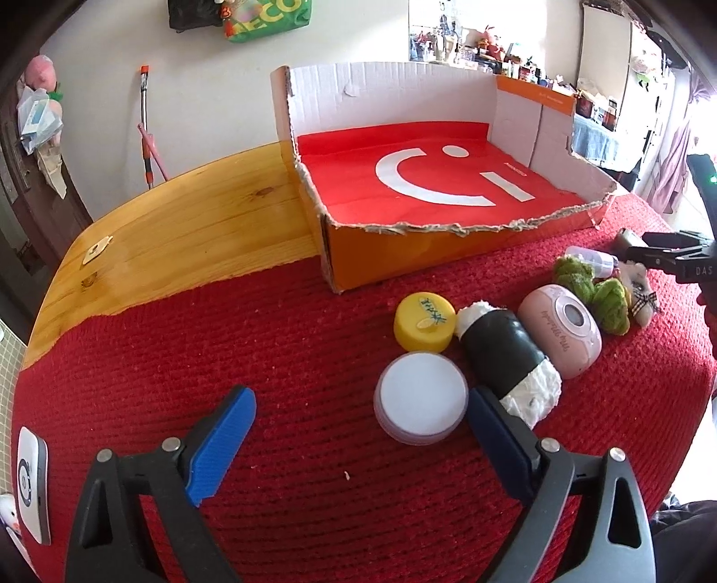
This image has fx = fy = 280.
Which sits closer to the camera, the white-lidded jar at pixel (420, 403) or the point at (160, 234), in this frame? Answer in a sentence.

Of the white-lidded jar at pixel (420, 403) and the point at (160, 234), the camera is closer to the white-lidded jar at pixel (420, 403).

Is the point at (513, 186) nearer the camera than the point at (379, 217) is? Yes or no?

no

Which of the point at (491, 205) and the point at (429, 285) is the camera farther from? Answer in a sentence.

Measured from the camera, the farther of the point at (491, 205) and the point at (429, 285) is the point at (491, 205).

I'd like the distance from the camera to the point at (452, 394). Roughly is fine. Answer in a sentence.

The distance between the lens and the point at (452, 394) is 4 in.

